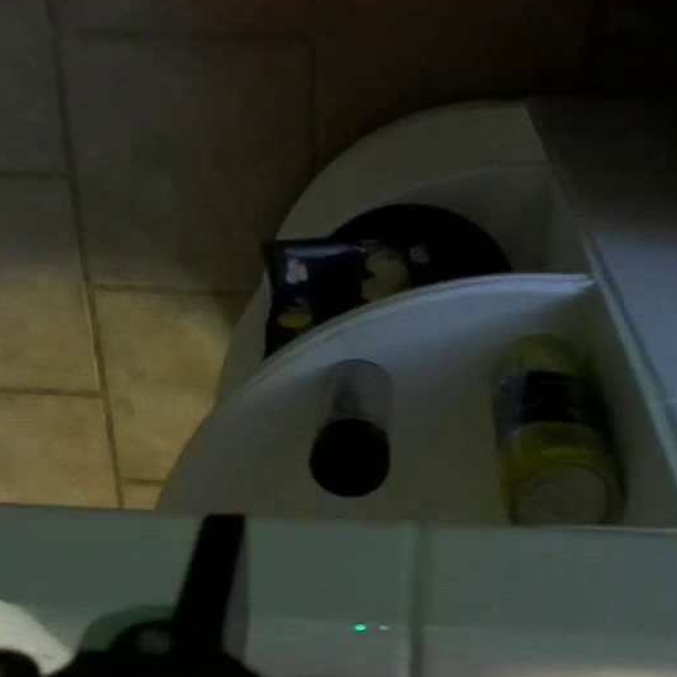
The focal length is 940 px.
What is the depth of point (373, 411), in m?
0.534
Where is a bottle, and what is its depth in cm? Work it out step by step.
Location: (564, 484)
Opposite edges: (498, 440), (607, 423)
Span in the image = √((607 - 498)² + (440 - 423)²) = 110 px
Physical span ≈ 5.5 cm
Distance = focal length × physical span / span in the image = 940 × 5.5 / 110 = 47.0 cm
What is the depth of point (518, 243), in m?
0.797
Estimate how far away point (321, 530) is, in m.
0.315
